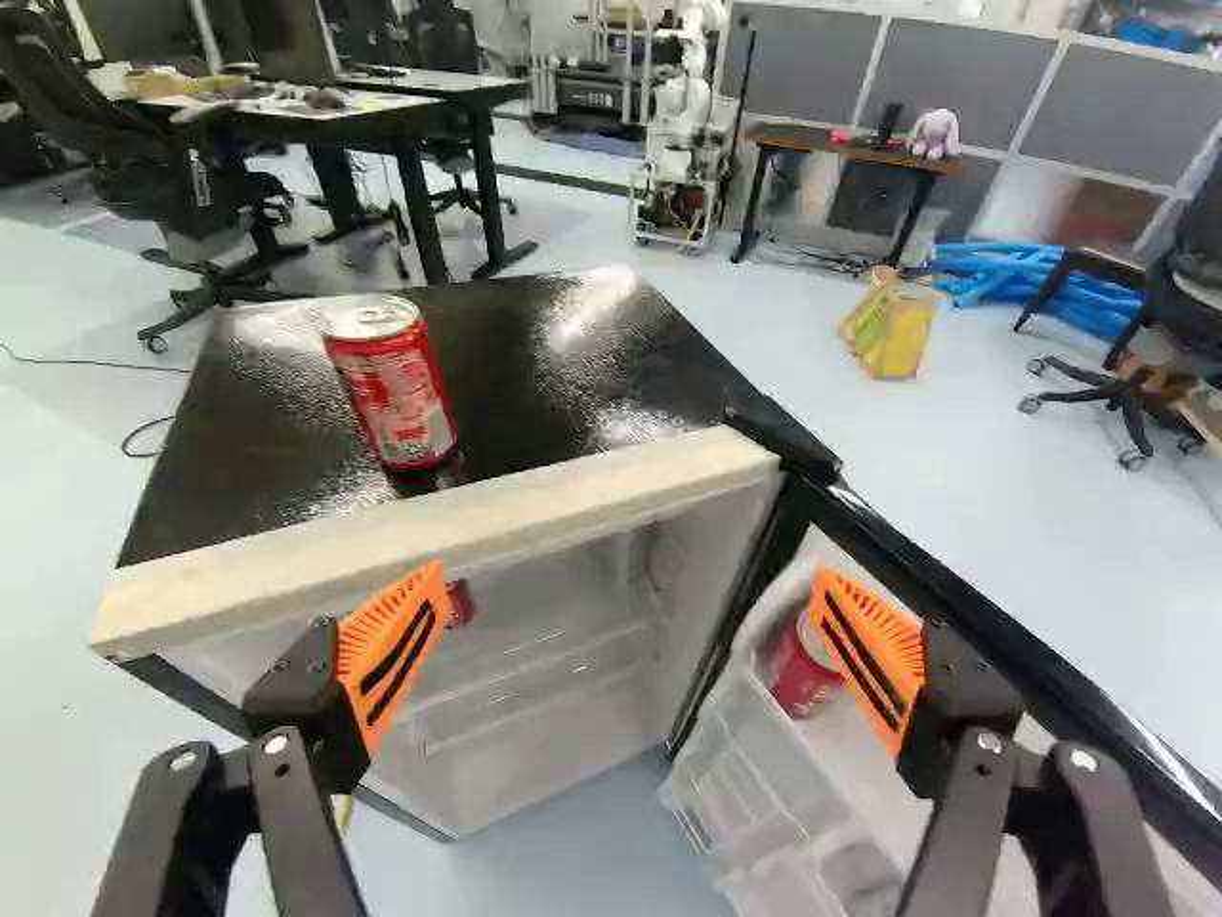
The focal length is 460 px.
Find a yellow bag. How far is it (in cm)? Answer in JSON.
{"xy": [886, 327], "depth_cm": 189.5}
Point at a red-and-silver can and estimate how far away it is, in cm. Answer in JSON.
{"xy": [394, 381], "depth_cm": 27.5}
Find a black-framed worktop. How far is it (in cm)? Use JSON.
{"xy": [365, 115], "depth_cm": 134.9}
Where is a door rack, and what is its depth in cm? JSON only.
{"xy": [753, 761], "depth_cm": 45.4}
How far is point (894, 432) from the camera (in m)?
1.720
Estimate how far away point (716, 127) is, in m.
2.657
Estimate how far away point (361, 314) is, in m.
0.273
